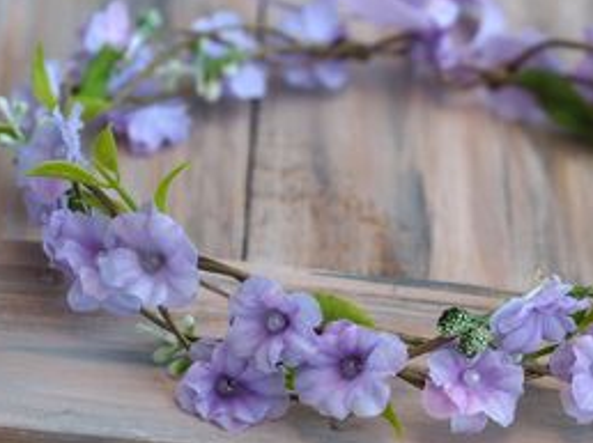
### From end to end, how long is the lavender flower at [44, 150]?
around 2.9 centimetres

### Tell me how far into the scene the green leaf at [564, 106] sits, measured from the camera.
Somewhere near 73.5 centimetres.

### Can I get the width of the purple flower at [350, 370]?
Around 2.6 centimetres across.

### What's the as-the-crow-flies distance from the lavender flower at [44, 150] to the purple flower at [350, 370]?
Roughly 9.3 centimetres in a straight line.

